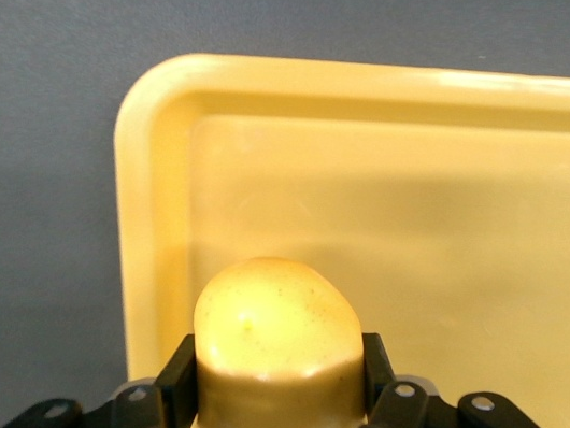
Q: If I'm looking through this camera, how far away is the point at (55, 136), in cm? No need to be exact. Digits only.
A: 19
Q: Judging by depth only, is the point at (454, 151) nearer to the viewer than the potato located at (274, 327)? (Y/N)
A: N
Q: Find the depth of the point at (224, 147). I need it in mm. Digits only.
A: 192
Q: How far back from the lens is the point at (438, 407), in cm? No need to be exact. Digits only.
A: 11
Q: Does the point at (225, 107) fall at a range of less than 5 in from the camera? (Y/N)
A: N
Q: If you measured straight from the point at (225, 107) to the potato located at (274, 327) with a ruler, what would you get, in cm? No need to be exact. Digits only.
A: 10
